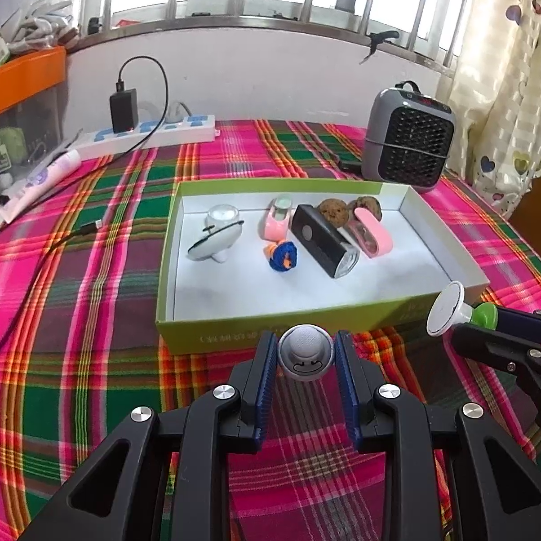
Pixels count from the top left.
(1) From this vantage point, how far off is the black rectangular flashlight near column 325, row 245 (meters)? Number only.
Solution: 0.209
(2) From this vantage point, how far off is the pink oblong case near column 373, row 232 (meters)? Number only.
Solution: 0.230
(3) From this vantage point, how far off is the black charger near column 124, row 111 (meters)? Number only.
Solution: 0.304
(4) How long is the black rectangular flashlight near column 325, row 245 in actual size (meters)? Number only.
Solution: 0.068
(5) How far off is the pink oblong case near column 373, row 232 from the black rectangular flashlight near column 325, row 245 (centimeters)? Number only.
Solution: 4.9
